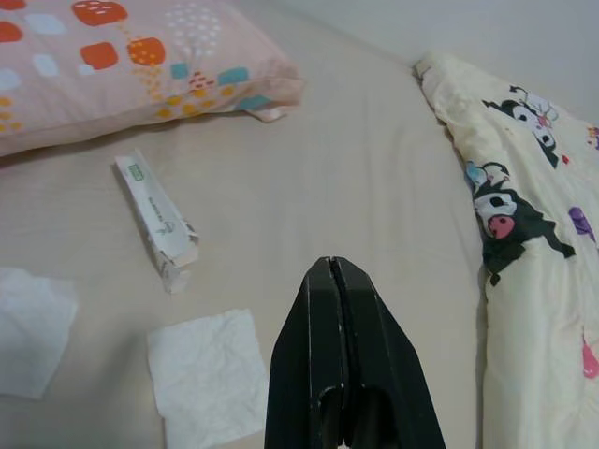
In camera coordinates, the square tissue at pixel (208, 377) has a depth of 0.32 meters.
From the look of it, the box at pixel (154, 218) is 0.36 meters from the camera.
Of the point at (109, 359) and the point at (131, 116), the camera is farther from the point at (131, 116).
From the camera's viewpoint, the farther of the point at (103, 64) and the point at (238, 134) is the point at (238, 134).
From the lens, the point at (387, 250) is about 0.49 meters away.
The range from the camera to the point at (412, 153) is 0.64 meters.
The actual distance between the box at pixel (154, 218) and the square tissue at pixel (208, 377) is close to 0.15 meters.
